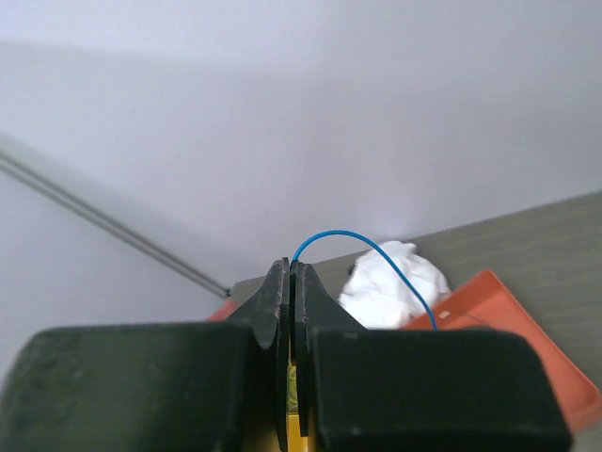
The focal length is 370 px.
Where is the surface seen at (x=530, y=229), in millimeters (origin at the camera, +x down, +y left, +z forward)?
(6, -362, 579)

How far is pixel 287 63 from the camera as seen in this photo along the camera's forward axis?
0.47m

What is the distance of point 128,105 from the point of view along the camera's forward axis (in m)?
0.58

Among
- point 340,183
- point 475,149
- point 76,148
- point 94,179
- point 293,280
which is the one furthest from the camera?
point 94,179

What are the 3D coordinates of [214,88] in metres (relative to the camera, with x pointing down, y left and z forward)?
(-0.195, 0.125, 0.523)

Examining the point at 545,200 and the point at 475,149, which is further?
the point at 545,200

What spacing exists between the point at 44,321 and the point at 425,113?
2.618ft

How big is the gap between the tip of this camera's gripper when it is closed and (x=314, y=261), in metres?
0.72

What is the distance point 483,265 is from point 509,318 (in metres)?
0.10

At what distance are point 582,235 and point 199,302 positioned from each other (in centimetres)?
86.4

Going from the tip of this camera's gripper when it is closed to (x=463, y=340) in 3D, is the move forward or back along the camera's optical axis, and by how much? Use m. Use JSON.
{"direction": "back", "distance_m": 0.116}

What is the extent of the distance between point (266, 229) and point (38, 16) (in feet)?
1.64

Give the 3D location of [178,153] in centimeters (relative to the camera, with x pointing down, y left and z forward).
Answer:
(-12.8, 21.8, 64.6)

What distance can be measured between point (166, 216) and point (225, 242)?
0.14 metres

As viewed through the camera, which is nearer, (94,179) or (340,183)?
(340,183)

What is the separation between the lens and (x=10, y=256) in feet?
2.34

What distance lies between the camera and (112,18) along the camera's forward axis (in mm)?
462

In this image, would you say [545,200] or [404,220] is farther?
[404,220]

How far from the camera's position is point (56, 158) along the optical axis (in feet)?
2.37

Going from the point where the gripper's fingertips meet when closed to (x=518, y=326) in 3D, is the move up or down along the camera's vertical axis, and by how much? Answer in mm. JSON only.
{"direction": "down", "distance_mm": 123}

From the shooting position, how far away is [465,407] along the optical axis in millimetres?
29

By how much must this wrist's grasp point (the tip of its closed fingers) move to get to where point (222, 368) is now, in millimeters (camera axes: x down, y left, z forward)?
(-5, 4, -116)

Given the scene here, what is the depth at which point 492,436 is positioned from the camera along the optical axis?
28 mm

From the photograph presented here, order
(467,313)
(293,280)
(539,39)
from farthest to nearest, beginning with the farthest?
(467,313)
(539,39)
(293,280)

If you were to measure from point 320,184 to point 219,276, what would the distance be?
0.51 m

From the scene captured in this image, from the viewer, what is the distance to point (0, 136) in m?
0.69

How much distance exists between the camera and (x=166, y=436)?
1.12 inches
